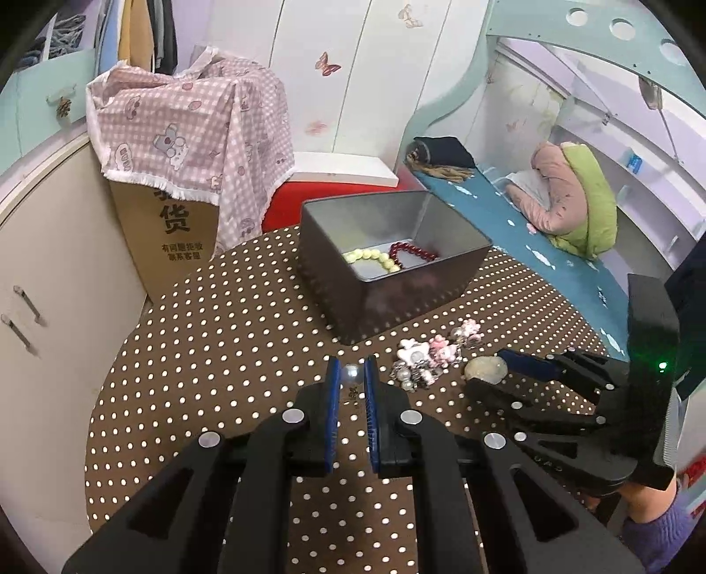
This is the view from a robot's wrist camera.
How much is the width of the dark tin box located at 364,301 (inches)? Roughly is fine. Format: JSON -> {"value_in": 4}
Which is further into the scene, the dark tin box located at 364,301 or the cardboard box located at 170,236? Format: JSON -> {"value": "cardboard box"}
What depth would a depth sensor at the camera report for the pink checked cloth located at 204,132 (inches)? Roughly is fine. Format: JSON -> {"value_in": 19}
